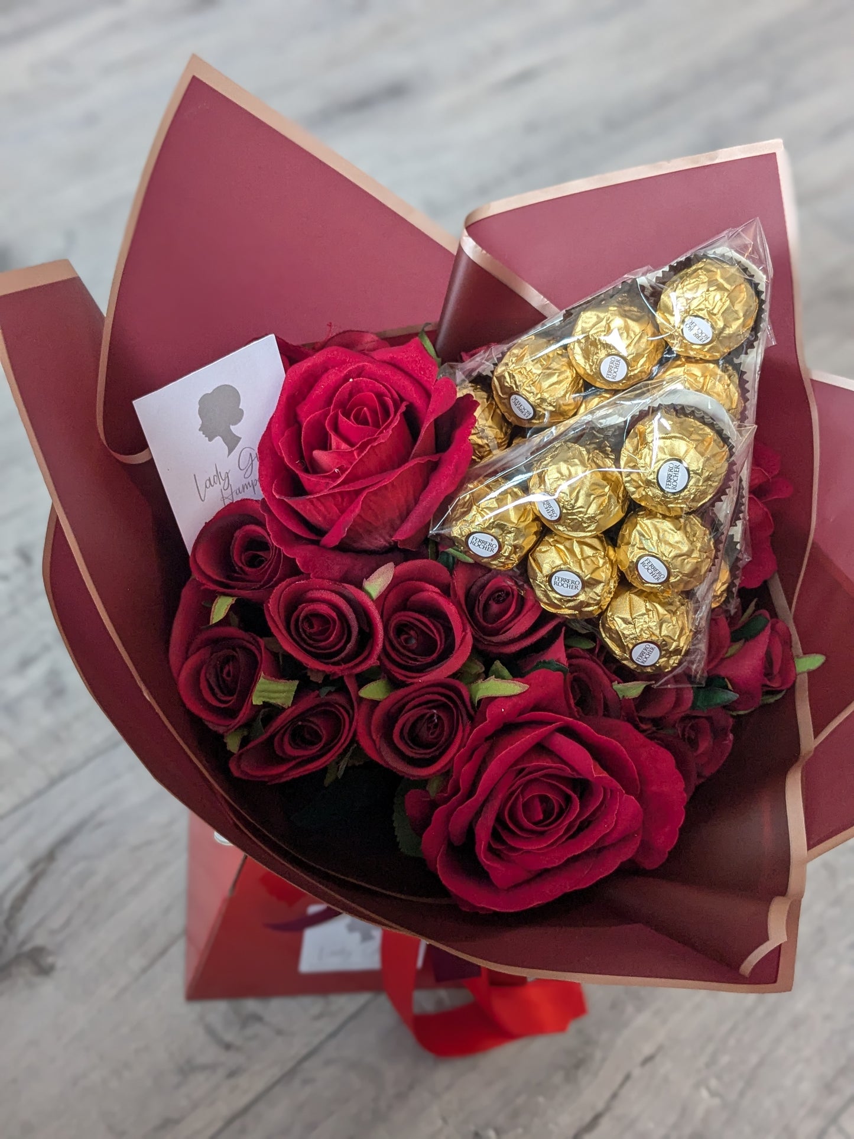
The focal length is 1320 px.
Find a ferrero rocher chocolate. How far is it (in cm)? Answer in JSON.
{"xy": [673, 463], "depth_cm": 40.0}
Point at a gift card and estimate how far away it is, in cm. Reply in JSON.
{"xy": [213, 432], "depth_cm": 44.5}
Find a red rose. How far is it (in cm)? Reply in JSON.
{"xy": [549, 802], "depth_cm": 40.4}
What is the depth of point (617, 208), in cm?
46.3
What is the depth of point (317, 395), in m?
0.408
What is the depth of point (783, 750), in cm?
44.1
